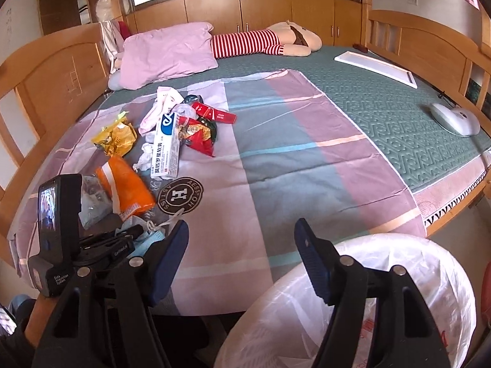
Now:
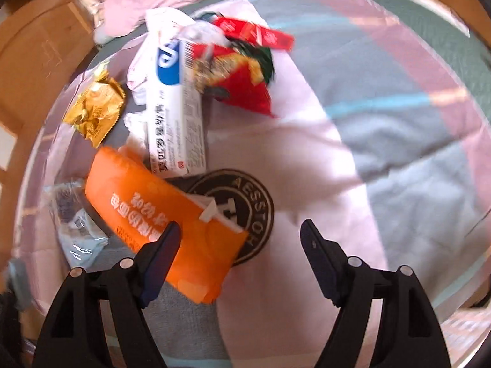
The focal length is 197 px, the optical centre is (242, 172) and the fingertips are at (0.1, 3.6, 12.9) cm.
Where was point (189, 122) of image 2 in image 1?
[173, 153]
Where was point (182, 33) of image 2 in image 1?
[176, 109]
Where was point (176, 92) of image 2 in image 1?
[169, 138]
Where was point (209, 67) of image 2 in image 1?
[186, 129]
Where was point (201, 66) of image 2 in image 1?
[182, 128]
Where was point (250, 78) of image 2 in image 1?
[202, 137]
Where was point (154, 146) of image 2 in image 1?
[154, 161]
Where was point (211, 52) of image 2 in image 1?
[188, 122]
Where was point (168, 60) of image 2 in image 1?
[167, 122]
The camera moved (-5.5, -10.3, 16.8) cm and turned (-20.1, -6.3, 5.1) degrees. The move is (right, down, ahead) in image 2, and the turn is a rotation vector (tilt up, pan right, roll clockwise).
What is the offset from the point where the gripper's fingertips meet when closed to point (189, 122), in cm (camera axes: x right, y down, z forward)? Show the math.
In image 1: (173, 153)
Lens distortion: small
Corrected for the turn = (173, 153) rotated by (20.1, 6.3, -5.1) degrees = (187, 86)
Parallax in y = 86 - 122 = -36 px
Pixels from centre = 86 - 172 = -86 px
Depth = (focal length * move down - pixels from centre * move ahead) / parallax = (197 * (-10.3) - (-86) * 16.8) / (-36) = (-2029.1 - (-1444.8)) / (-36) = -584.3 / (-36) = 16.2 cm
Right of the camera ~ -4.5 cm
Down from the camera ~ -4.3 cm
From the fingertips = (right, down, depth) - fingertips = (-4.5, -4.3, 16.2) - (0.1, 3.6, 12.9) = (-4.6, -7.9, 3.3) cm
Would closing now pinch that exact spot? no
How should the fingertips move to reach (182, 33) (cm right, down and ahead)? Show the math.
In image 1: (176, 109)
Lens distortion: too large to triangulate
Depth by eye ~ 16.2 cm
Right of the camera ~ -6.3 cm
Down from the camera ~ -14.7 cm
From the fingertips = (right, down, depth) - fingertips = (-6.3, -14.7, 16.2) - (0.1, 3.6, 12.9) = (-6.4, -18.3, 3.3) cm
Would closing now pinch that exact spot? no
